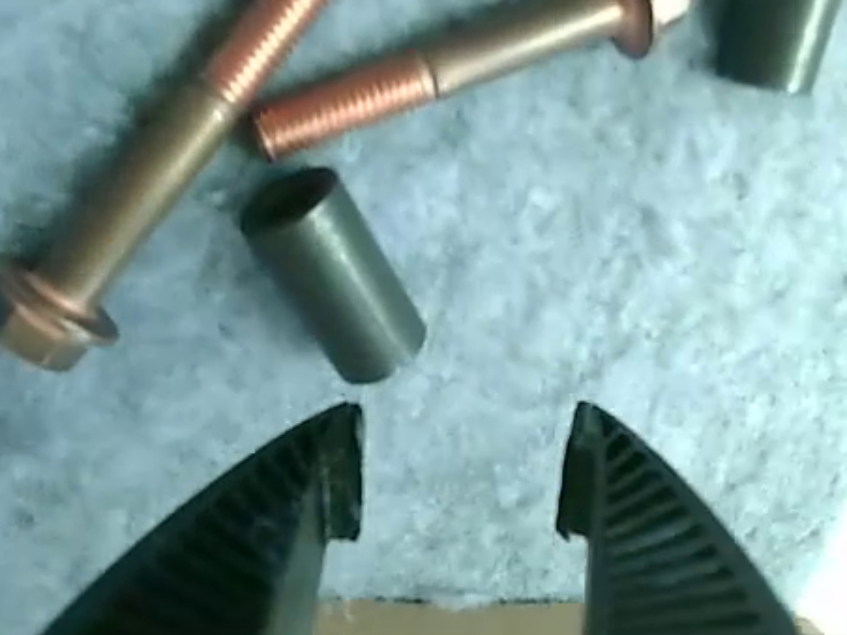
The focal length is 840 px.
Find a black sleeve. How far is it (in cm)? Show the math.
Pixel: (332, 274)
Opposite edges: (272, 176), (391, 374)
Span in the image = sqrt((391 - 272)^2 + (374 - 176)^2) = 231 px
True span: about 3.9 cm
Distance = focal length * true span / span in the image = 840 * 3.9 / 231 = 14.2 cm
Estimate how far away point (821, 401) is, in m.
0.21
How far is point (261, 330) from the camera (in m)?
0.15
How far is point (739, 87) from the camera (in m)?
0.17
